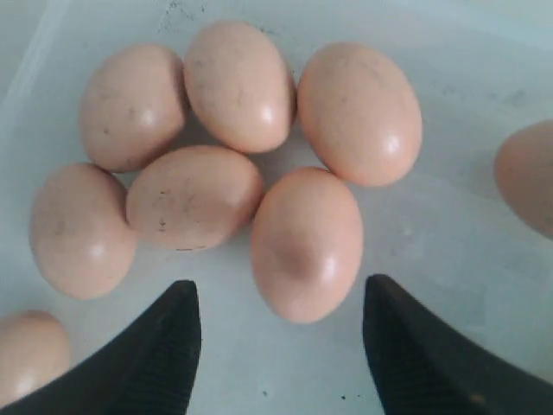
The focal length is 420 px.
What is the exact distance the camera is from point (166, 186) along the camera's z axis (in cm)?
15.7

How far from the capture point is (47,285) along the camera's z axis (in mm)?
216

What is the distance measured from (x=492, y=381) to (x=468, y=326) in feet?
0.400

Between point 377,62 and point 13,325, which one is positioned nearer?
point 377,62

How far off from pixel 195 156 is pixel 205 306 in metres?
0.078

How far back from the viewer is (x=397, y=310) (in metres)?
0.094

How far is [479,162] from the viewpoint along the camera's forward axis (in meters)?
0.182

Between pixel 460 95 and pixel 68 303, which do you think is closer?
pixel 460 95

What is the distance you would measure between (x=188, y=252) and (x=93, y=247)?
47mm

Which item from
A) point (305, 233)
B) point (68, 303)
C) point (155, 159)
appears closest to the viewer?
point (305, 233)

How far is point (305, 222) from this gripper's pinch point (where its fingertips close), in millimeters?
35

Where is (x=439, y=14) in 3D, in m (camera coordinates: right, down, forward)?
(0.073, -0.078, 0.191)

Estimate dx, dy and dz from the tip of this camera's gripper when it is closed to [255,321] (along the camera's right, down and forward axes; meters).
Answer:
(-0.011, 0.026, 0.074)

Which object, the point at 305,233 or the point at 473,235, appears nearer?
the point at 305,233

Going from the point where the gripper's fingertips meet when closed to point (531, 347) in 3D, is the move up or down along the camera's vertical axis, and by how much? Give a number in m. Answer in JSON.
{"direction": "down", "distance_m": 0.029}

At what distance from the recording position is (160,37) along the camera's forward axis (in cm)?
21.4

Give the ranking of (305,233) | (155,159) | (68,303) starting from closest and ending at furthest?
(305,233)
(155,159)
(68,303)

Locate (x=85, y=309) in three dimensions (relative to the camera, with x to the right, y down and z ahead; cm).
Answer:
(-9.3, 5.9, 21.1)

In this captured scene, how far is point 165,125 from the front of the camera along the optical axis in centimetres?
17.3

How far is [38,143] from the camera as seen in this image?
0.224 metres

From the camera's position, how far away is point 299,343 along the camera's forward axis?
7.48 inches

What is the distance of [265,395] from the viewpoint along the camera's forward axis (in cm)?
19.1

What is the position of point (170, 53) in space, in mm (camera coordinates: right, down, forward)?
(-44, -58, 180)

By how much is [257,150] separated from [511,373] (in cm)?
11.9

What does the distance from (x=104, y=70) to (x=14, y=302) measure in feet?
0.437

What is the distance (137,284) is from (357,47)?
146mm

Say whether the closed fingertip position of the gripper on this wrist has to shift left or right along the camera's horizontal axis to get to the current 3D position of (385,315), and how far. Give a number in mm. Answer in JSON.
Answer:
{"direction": "right", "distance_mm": 24}
